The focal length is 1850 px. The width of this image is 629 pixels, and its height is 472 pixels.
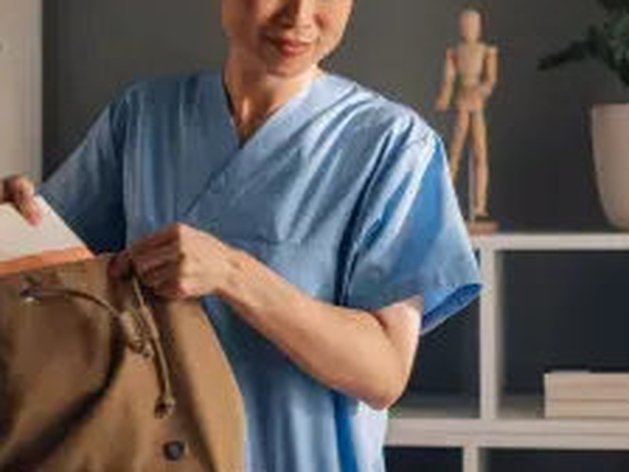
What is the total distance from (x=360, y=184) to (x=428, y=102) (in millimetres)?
1547

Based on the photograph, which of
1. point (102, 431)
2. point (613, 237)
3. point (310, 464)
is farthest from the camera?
point (613, 237)

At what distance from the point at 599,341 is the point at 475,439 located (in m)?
0.47

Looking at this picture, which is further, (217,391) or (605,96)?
(605,96)

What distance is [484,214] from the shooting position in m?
3.19

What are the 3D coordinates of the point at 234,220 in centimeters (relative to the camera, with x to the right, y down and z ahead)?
(-8, -2, 194)

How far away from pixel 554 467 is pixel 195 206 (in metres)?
1.64

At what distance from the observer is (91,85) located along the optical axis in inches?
139

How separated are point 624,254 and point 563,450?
38cm

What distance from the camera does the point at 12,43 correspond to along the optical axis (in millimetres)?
3326

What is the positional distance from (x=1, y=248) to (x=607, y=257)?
77.9 inches

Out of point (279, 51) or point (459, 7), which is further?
point (459, 7)

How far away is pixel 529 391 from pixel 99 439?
202cm

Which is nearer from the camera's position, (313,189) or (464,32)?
(313,189)

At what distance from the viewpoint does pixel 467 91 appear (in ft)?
10.4

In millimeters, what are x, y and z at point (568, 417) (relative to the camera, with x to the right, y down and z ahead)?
(420, 299, 3072)

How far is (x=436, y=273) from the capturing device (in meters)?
1.89

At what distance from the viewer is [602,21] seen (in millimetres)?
3373

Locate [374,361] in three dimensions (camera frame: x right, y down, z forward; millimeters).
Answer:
(58, 120, 1796)

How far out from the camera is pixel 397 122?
1.95m

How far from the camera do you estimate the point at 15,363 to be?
1533 mm

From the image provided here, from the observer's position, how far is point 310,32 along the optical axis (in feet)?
6.16

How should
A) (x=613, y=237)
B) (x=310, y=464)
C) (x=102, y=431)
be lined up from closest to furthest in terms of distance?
1. (x=102, y=431)
2. (x=310, y=464)
3. (x=613, y=237)
